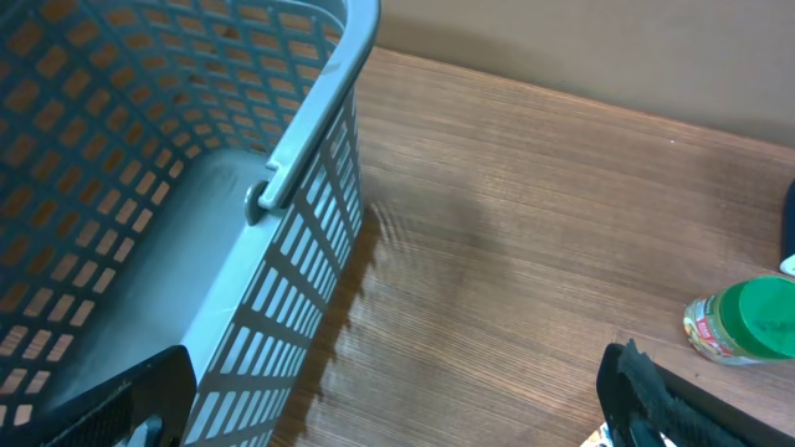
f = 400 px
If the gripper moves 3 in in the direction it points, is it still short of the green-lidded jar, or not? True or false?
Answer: true
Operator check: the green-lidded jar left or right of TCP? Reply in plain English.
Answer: With the gripper as reference, the green-lidded jar sits to the right.
